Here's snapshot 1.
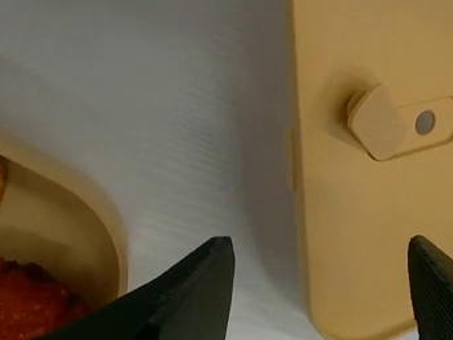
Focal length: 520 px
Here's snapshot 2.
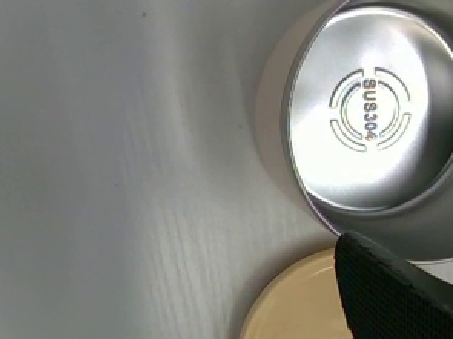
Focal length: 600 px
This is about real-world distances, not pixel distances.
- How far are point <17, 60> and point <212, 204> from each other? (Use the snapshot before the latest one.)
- 91 mm
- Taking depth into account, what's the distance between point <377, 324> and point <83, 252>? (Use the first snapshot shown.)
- 125 mm
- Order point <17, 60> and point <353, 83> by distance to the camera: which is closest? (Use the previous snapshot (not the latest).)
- Point <353, 83>
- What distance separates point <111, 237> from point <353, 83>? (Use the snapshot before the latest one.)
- 112 mm
